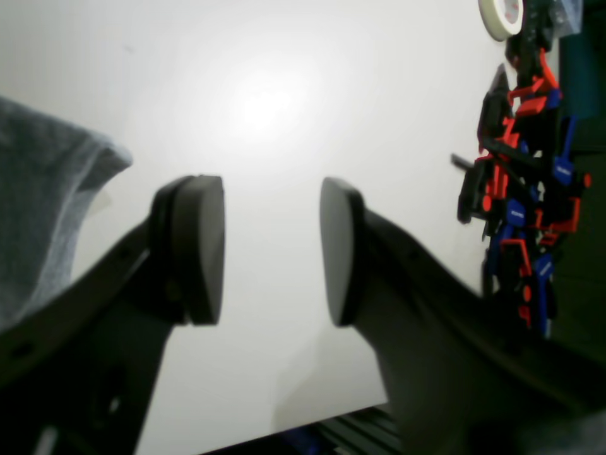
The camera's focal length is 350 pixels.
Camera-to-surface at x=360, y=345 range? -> Somewhere near 36.5 cm.
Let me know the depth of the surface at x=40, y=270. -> It's roughly 17.4 cm from the lens.
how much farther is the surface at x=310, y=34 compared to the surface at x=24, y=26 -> 14.4 cm.
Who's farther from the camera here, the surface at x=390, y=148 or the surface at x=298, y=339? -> It's the surface at x=390, y=148.
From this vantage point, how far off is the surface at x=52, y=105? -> It's 18.1 cm away.
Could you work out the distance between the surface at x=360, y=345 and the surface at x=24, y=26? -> That's roughly 36.6 cm.
